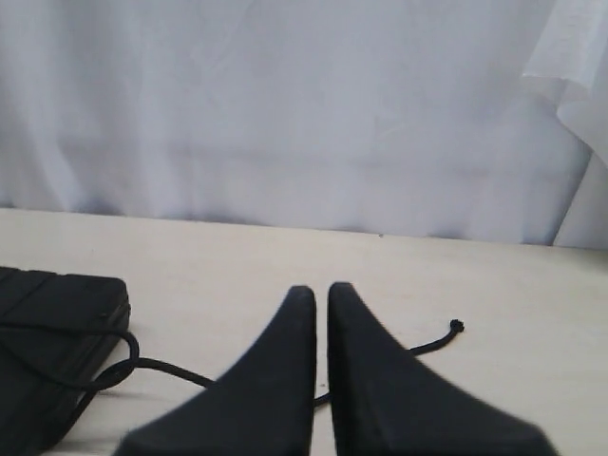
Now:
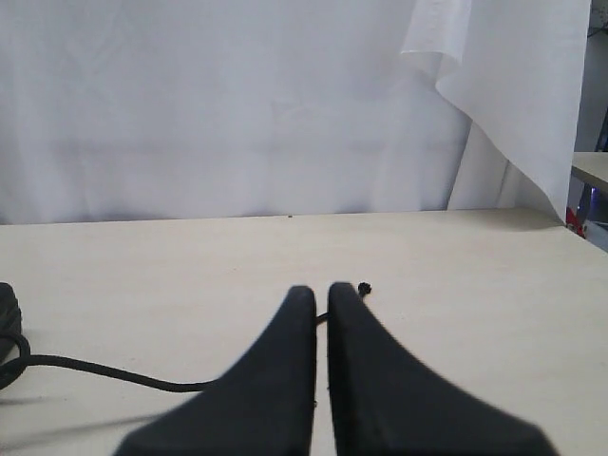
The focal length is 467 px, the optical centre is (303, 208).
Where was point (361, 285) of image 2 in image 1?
[453, 322]
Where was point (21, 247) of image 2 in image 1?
[132, 239]
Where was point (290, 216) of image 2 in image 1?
[381, 235]
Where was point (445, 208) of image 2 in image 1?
[550, 244]
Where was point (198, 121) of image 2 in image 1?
[300, 134]
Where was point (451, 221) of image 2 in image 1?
[556, 260]
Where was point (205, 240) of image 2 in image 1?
[296, 251]
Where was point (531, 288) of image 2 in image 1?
out of view
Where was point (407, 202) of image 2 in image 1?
[507, 233]
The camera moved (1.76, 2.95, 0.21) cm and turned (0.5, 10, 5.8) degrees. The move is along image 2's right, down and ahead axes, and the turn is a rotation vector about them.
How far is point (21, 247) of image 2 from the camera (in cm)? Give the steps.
Match in image 1: (132, 239)
Lens distortion: small
Corrected for the turn = (132, 239) rotated by (-0.5, -10, -5.8) degrees = (37, 269)
Shift in y = 269 - 247 = 22 px
Pixels from centre = 269 - 208 = 61 px
Depth = (focal length · move down - pixels from centre · move ahead) / shift = (467 · 2.95 - 61 · 0.21) / 22 = (1377.65 - 12.81) / 22 = 1364.84 / 22 = 62.0 cm
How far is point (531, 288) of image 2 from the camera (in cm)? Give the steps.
Match in image 1: out of view, so can't triangulate
Estimated depth ≈ 59.6 cm
